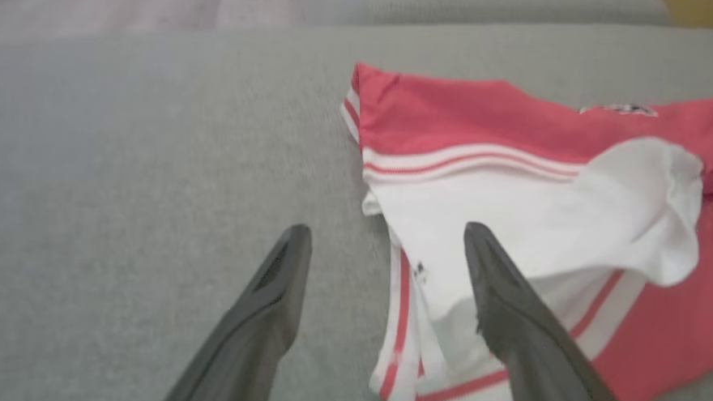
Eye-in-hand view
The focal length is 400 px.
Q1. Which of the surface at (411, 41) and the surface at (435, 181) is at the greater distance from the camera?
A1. The surface at (411, 41)

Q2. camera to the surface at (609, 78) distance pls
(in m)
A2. Approximately 0.289 m

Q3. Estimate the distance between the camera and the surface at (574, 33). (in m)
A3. Approximately 0.363 m

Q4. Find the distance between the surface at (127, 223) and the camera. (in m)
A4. Approximately 0.183 m

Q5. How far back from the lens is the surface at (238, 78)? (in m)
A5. Approximately 0.269 m

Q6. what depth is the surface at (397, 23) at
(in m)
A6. Approximately 0.514 m

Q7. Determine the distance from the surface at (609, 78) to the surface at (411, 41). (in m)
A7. Approximately 0.158 m

